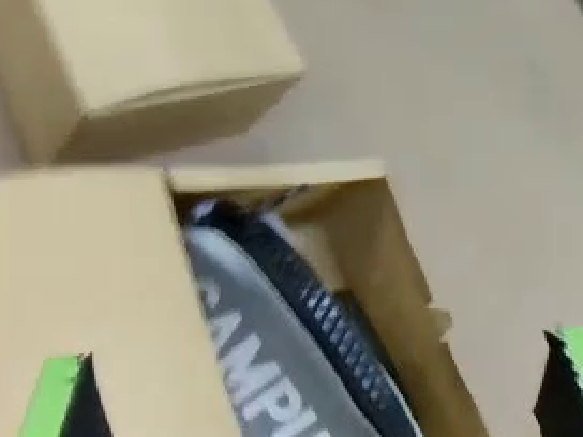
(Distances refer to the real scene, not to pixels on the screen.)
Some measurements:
Straight-line distance, the spot at pixel (x=481, y=277) to the spot at pixel (x=554, y=266): 11.5 centimetres.
Seen from the camera, the spot at pixel (x=183, y=138) lies at a depth of 52.9 centimetres.
The real-world distance between the spot at pixel (x=172, y=356) and the spot at pixel (x=431, y=418) is approximately 22.5 centimetres.
The distance between the lens and the spot at pixel (x=431, y=418) is 53.1 centimetres.
Of the two, the spot at pixel (x=481, y=277) and the spot at pixel (x=292, y=208), the one nearest the camera is the spot at pixel (x=292, y=208).
The spot at pixel (x=354, y=305) and the spot at pixel (x=292, y=208) are 8.6 centimetres apart.
